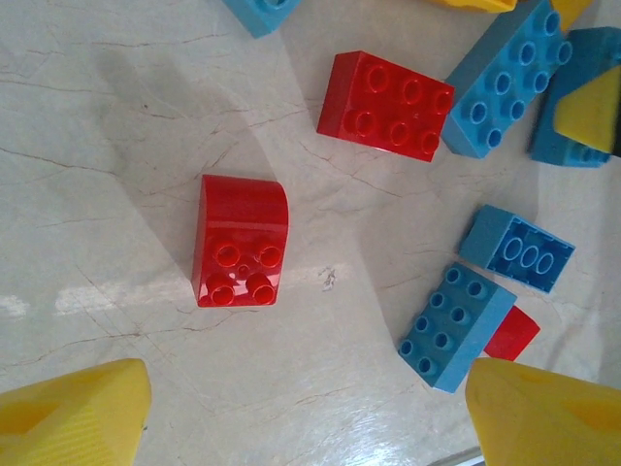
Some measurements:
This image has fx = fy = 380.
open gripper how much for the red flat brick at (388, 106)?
3.1 cm.
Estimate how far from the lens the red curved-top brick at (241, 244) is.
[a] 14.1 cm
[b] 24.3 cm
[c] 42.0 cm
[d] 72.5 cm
[a] 14.1 cm
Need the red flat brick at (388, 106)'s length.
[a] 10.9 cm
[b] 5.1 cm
[b] 5.1 cm
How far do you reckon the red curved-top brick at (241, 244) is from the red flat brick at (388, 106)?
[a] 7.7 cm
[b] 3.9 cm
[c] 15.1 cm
[a] 7.7 cm
